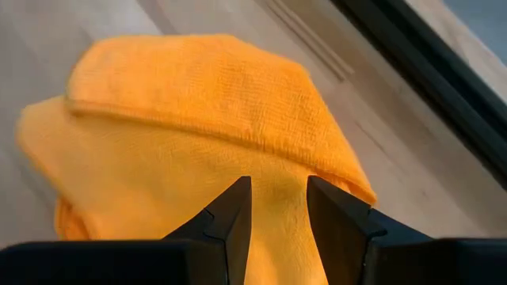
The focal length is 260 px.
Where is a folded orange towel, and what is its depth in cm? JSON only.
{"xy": [198, 119], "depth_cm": 11.7}
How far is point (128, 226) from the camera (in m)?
0.156
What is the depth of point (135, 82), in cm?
12.5
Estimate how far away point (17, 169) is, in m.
0.207
